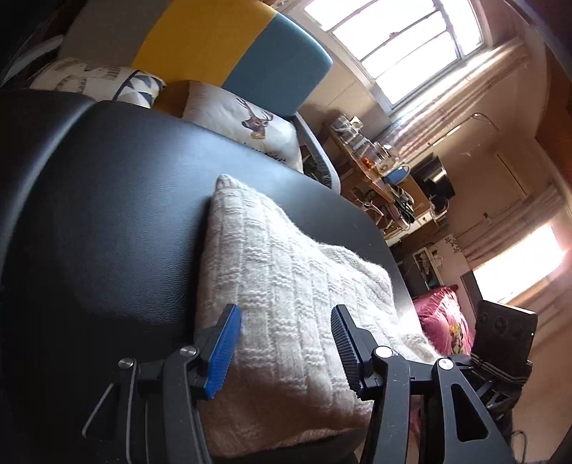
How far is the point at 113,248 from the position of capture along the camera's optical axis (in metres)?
0.162

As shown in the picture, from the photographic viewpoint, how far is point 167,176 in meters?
0.247

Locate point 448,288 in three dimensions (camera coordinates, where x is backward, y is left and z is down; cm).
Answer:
(-202.2, -190.4, 46.2)

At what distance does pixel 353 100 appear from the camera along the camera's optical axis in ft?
3.819

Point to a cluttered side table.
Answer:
[375, 168]

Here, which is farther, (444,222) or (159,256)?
(444,222)

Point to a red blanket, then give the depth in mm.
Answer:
[443, 321], 844 mm

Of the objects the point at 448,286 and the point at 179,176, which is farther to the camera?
the point at 448,286

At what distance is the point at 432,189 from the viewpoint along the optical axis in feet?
6.798

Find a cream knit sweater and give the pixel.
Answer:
[286, 303]

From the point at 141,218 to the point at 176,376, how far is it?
19.4 cm

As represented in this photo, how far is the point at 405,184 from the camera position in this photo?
1.935m

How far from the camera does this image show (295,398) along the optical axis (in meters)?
0.114

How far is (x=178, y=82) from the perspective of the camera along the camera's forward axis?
1.882 ft

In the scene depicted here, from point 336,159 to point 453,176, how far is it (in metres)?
1.923

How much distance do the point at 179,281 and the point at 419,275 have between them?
2.733m

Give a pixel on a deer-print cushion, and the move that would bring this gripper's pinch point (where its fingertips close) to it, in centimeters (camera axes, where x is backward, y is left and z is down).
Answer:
[250, 121], offset (-53.3, 11.9, -47.6)

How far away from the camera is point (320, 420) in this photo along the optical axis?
116 millimetres

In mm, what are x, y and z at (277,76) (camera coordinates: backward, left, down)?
(-708, 33, -722)

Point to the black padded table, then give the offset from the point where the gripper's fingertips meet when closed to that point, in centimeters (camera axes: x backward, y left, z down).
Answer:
(107, 214), offset (-3.9, 18.1, -7.0)

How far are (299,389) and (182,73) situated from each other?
94.1 centimetres

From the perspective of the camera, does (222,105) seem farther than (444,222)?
No
